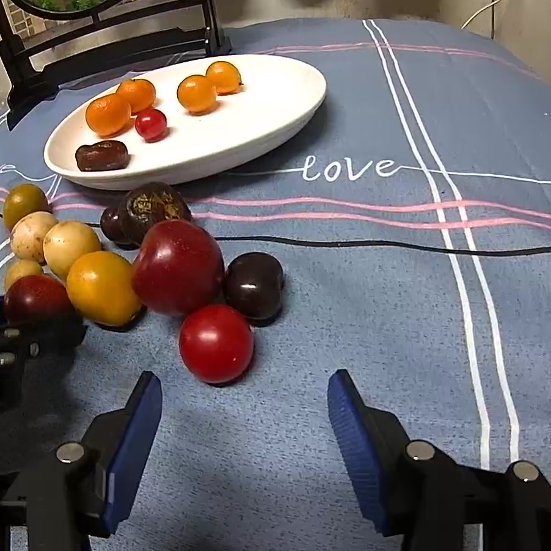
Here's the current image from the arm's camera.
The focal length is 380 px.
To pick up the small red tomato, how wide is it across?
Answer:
around 1.2 inches
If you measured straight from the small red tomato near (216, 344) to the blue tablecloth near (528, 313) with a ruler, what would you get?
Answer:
around 5.8 inches
